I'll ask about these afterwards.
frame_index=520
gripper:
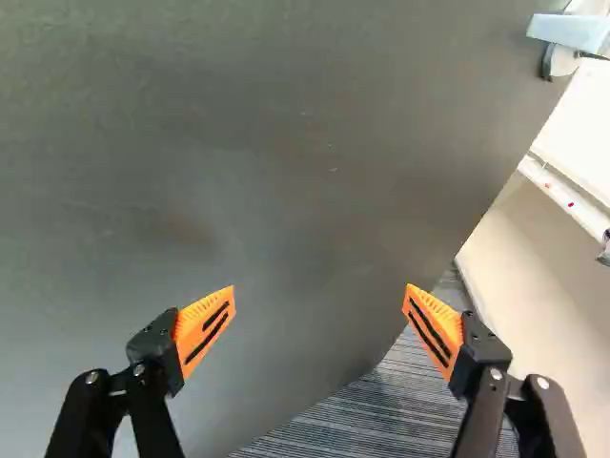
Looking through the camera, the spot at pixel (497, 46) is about 19 cm away.
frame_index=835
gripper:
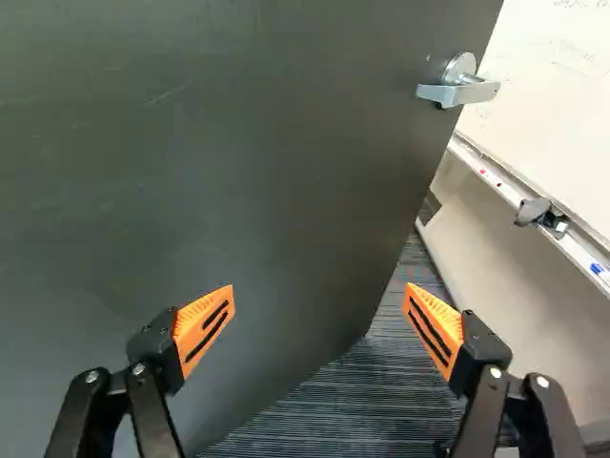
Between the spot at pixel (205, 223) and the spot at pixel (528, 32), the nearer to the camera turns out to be the spot at pixel (205, 223).
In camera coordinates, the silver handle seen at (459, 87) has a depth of 32 cm.
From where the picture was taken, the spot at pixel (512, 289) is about 94 cm away.
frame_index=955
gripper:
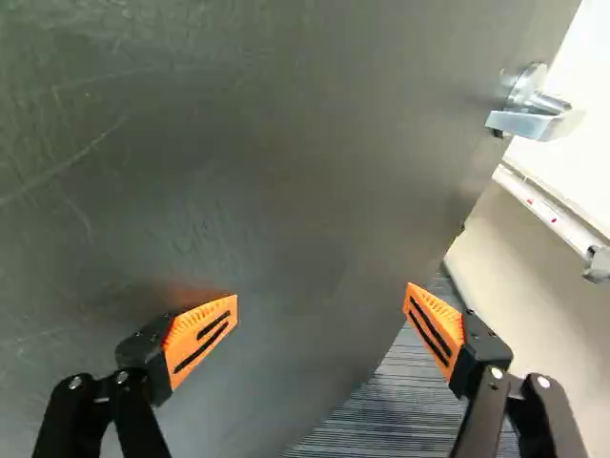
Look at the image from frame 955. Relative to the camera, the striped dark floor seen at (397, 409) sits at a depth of 86 cm.
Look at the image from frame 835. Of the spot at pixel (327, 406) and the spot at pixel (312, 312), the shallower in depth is the spot at pixel (312, 312).
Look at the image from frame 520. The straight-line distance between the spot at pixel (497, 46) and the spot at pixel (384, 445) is 100 cm.
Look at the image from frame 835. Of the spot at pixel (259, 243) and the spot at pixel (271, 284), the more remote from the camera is the spot at pixel (271, 284).
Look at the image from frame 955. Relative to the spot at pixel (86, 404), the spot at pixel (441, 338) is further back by 4 cm.
